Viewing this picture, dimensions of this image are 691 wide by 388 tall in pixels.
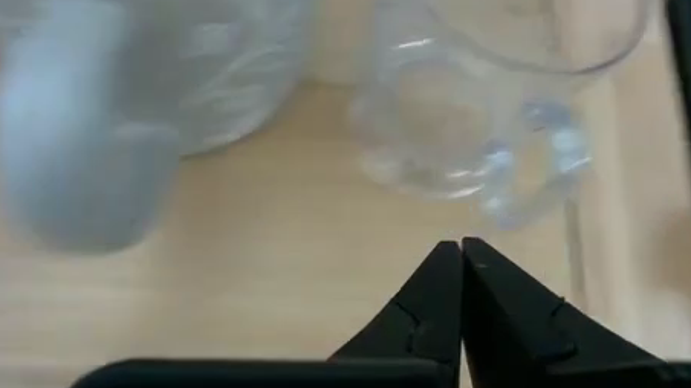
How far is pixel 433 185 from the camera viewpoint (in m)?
0.184

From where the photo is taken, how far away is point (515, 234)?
18.5 cm

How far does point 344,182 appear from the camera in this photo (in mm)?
179

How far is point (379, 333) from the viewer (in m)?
0.066

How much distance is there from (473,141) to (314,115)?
6.4 centimetres

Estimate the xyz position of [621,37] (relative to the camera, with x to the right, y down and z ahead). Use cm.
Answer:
(17.3, -9.9, 29.0)

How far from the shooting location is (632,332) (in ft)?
0.706

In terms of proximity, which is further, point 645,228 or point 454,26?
point 645,228

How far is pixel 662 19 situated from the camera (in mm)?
304

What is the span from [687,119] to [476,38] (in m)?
0.159

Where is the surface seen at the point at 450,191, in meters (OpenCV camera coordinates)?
(0.040, -0.001, 0.184)

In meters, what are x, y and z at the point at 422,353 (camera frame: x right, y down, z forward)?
(0.010, 0.020, 0.061)

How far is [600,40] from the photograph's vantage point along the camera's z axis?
286mm

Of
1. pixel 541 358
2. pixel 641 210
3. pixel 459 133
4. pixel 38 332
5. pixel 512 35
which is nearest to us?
pixel 541 358

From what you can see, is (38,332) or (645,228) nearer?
(38,332)

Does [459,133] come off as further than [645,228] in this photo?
No

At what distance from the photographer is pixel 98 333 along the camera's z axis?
15.0 centimetres

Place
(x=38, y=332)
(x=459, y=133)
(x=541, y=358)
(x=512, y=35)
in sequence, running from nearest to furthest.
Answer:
(x=541, y=358)
(x=38, y=332)
(x=459, y=133)
(x=512, y=35)

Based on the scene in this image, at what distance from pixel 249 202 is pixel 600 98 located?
210 mm

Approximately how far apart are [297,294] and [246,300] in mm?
15

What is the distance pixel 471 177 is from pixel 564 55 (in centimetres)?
8.8

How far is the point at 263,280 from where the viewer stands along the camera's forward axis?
0.162 meters

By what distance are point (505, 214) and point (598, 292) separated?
0.247 ft
